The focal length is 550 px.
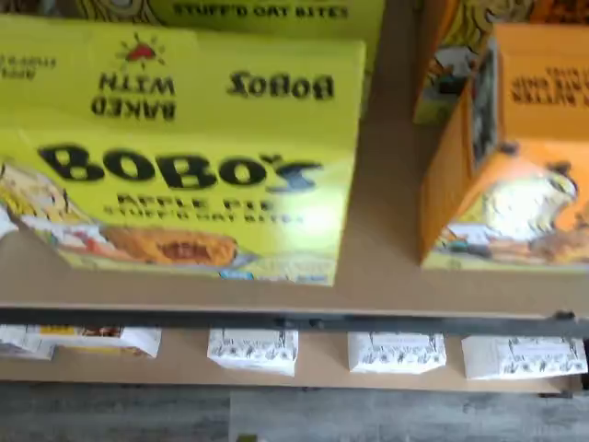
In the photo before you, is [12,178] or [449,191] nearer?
[12,178]

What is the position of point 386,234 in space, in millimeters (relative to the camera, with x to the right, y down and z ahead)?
(51, 2, 337)

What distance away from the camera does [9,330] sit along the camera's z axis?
2.647 feet

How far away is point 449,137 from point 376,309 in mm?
109

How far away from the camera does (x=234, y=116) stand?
0.192 metres

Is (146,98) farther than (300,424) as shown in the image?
No

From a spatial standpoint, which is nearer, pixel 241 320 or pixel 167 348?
pixel 241 320

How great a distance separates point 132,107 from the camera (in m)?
0.193

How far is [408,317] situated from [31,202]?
0.209 meters

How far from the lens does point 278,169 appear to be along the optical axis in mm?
204

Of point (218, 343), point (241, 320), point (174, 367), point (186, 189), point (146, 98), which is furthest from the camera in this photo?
point (174, 367)

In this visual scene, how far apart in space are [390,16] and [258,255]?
0.212 meters

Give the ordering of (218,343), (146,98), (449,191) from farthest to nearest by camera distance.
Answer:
1. (218,343)
2. (449,191)
3. (146,98)

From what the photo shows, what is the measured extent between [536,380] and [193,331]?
0.587 metres

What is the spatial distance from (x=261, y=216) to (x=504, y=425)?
0.894 m

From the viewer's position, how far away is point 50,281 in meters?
0.329

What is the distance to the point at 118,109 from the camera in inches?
7.59

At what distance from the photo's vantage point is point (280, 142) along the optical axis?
0.191 meters

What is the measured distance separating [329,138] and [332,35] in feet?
0.405

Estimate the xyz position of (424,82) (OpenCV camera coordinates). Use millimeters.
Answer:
(72, -87, 327)

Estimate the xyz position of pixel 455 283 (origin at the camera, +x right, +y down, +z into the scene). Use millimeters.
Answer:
(90, 30, 327)

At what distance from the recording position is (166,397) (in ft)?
3.279

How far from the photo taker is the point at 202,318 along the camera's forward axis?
0.351 metres
